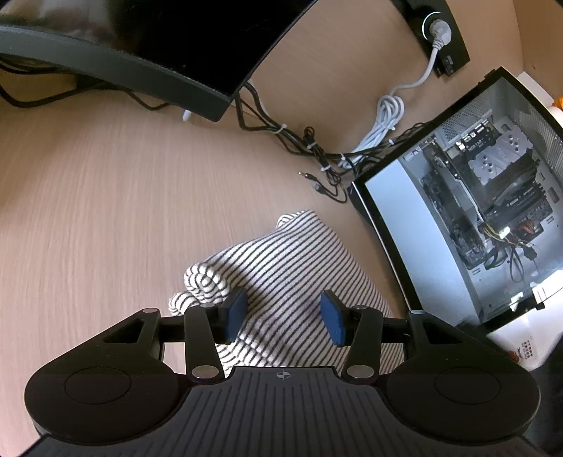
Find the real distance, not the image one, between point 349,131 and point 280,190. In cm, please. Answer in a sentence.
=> Measured in 3D, the distance from point 349,131 to point 280,190 is 23.0 cm.
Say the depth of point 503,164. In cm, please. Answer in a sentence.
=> Point 503,164 appears at a camera distance of 29.3 cm.
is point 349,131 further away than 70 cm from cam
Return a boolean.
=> false
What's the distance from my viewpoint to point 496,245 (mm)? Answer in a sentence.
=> The z-distance from the camera to point 496,245 is 298 mm.
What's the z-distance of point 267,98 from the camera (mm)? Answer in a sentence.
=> Point 267,98 sits 351 mm from the camera.
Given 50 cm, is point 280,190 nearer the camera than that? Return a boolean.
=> true
